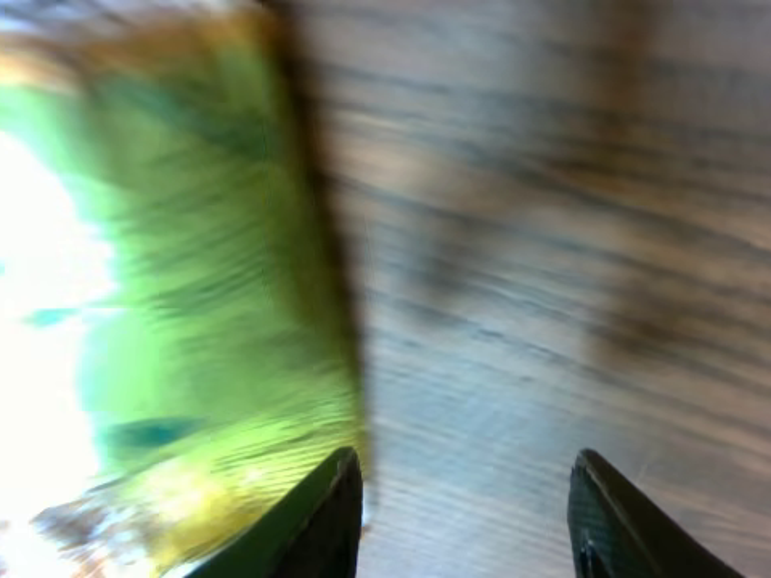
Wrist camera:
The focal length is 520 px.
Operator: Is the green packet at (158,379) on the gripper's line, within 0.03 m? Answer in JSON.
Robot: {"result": false}
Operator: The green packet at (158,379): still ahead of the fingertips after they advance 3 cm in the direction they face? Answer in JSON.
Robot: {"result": false}
